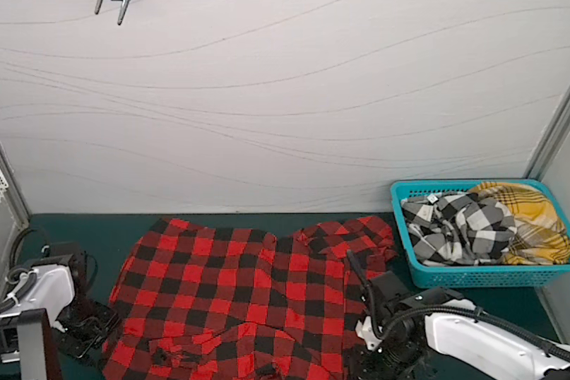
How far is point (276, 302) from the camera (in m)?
1.068
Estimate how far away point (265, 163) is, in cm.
115.6
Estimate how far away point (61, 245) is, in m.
0.849
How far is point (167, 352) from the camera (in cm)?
96.6
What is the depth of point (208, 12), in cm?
90.5
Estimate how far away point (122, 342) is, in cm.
98.5
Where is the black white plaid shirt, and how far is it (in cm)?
(443, 228), 112.6 cm
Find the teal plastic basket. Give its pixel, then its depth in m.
(436, 275), 1.056 m
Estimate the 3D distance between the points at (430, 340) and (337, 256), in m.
0.524
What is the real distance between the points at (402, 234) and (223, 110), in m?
0.454
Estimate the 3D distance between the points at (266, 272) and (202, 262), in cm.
14.4
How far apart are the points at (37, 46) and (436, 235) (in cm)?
87.5
